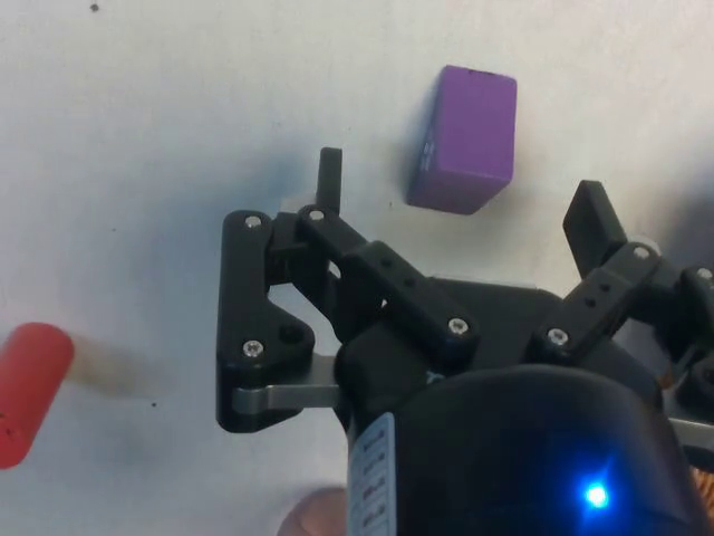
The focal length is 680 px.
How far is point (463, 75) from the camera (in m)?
0.252
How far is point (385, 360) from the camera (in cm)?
13.8
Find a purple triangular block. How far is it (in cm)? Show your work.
Location: (462, 141)
Edges: (451, 212), (490, 73)
Size in pixels = √((490 − 451)² + (212 − 73)²) = 144 px
Real size ≈ 5.7 cm
Depth = focal length × real size ÷ size in pixels = 680 × 5.7 ÷ 144 = 26.9 cm
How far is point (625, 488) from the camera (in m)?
0.102
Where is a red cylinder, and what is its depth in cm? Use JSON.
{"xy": [28, 385], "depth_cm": 27.4}
